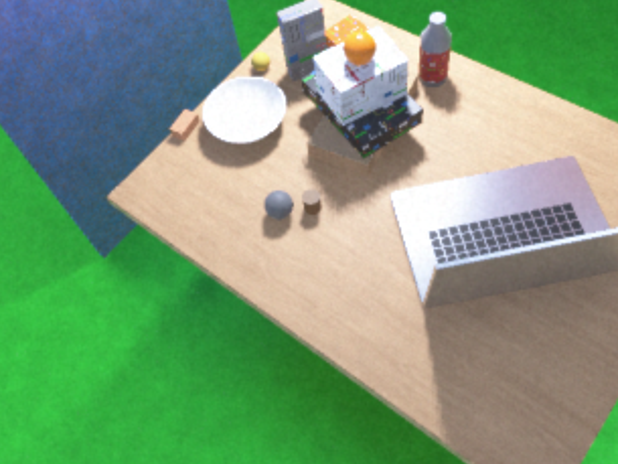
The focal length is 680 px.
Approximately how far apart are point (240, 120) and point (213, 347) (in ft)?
2.448

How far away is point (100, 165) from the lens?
1.857 meters

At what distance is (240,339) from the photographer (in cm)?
193.0

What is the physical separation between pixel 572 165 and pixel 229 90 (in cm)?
70.9

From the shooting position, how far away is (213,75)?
207.3 cm

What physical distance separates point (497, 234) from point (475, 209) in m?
0.063

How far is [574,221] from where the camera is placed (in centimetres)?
125.7

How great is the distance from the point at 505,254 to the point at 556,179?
0.373 metres

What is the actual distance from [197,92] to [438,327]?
1181 mm

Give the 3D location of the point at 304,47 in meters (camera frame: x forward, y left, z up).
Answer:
(1.429, 0.009, 0.392)

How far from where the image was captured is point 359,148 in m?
1.318

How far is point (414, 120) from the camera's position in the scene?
133.1 cm

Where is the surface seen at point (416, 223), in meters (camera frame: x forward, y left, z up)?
(1.285, -0.199, 0.016)

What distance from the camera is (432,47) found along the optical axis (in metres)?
1.353

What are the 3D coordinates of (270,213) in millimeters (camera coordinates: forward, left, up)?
(1298, 75, 35)

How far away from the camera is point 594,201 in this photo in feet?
4.179

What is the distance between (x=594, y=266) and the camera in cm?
115.9
